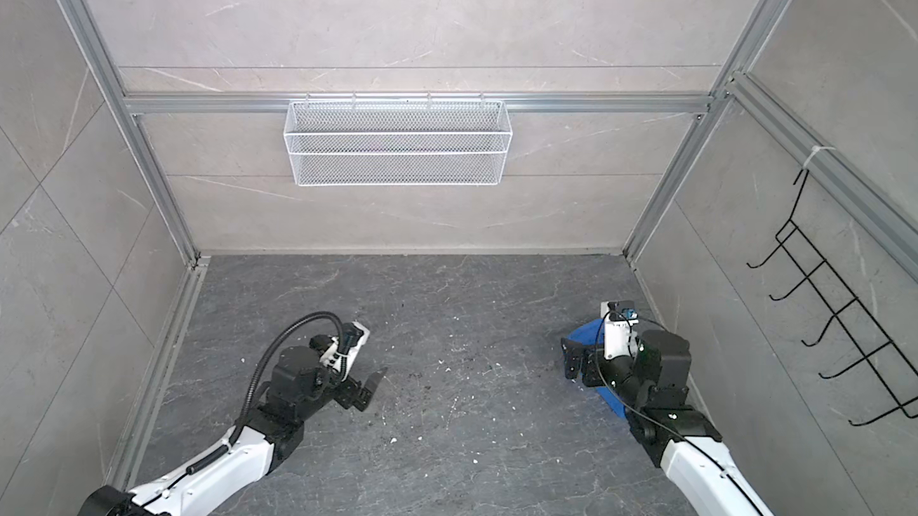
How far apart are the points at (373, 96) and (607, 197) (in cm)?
62.5
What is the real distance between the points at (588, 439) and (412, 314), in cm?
45.8
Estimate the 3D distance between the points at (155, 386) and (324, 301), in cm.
41.8
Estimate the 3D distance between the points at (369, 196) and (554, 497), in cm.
76.9
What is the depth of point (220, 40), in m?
0.86
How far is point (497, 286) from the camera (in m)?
1.17
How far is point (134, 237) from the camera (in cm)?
102.7
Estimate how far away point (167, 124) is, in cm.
98.9
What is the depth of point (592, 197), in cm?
113.9
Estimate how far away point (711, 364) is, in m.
0.99
